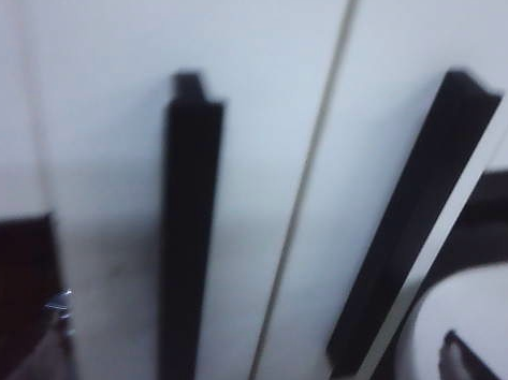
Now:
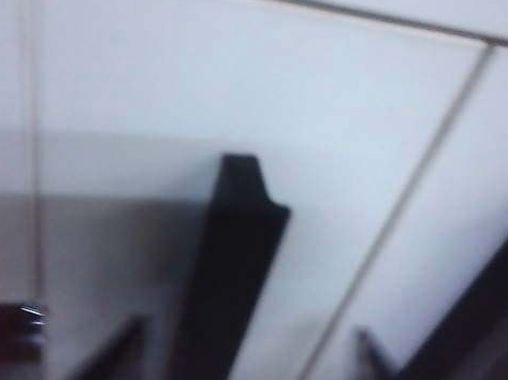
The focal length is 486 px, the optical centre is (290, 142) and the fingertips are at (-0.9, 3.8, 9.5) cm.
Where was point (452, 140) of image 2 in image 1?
[352, 45]
